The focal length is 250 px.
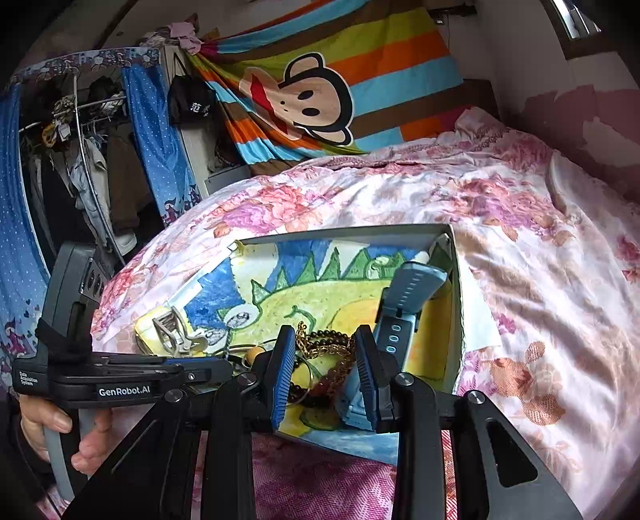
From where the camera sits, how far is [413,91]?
3.624 feet

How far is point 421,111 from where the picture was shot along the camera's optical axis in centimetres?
115.6

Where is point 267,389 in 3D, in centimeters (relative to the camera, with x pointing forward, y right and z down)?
(7.4, -1.8, 4.0)

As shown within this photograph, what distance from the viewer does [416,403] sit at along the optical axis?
0.212ft

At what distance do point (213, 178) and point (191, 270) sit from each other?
1242 mm

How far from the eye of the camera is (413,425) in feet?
0.183

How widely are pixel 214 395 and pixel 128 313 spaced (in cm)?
36.5

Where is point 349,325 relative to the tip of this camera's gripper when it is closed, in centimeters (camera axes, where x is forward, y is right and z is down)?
(9.0, 2.5, 1.4)

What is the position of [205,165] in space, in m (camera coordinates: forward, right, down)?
(1.373, -0.757, -0.685)

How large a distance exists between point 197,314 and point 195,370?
17.2 cm

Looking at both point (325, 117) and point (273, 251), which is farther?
point (325, 117)

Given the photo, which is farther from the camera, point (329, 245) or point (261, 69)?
point (261, 69)

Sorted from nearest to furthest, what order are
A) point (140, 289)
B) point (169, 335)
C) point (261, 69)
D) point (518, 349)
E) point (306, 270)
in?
point (518, 349)
point (169, 335)
point (306, 270)
point (140, 289)
point (261, 69)

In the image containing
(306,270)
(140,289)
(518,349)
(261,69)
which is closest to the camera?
(518,349)

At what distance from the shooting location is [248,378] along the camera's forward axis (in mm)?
78

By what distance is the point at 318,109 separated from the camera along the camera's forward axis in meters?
1.276

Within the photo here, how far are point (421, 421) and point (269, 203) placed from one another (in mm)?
595

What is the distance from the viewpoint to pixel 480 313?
0.180 m

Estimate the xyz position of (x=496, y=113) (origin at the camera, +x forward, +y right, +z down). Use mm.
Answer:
(1036, 1130, -1008)

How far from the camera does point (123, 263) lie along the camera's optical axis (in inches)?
35.55

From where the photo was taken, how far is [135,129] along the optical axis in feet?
2.700

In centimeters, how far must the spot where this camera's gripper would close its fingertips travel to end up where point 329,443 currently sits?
5.9

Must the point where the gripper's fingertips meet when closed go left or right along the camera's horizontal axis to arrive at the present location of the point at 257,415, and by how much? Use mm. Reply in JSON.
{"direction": "left", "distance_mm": 21}

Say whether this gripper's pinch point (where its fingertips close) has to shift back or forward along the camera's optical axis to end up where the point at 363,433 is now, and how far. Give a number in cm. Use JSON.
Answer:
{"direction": "back", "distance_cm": 1.8}

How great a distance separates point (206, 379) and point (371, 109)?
1548mm

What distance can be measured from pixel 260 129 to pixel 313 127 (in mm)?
318

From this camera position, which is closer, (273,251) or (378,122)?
(273,251)
